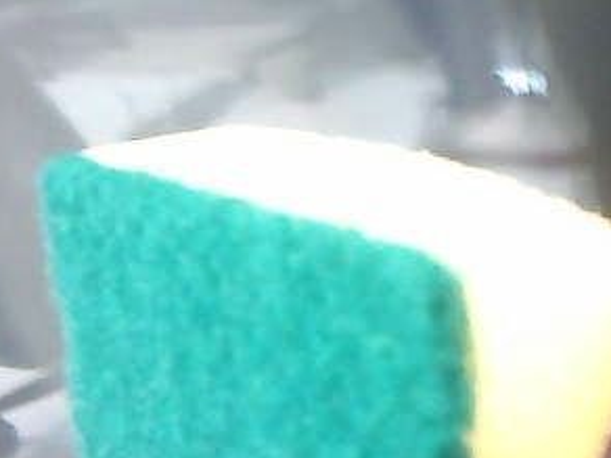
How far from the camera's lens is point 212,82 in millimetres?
729

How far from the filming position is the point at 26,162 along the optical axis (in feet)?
2.181

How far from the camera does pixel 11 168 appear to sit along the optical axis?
0.660 metres

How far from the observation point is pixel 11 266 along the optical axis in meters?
0.675

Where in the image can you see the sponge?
(306, 417)

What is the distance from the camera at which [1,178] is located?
657 mm

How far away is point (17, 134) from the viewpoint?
65.7cm
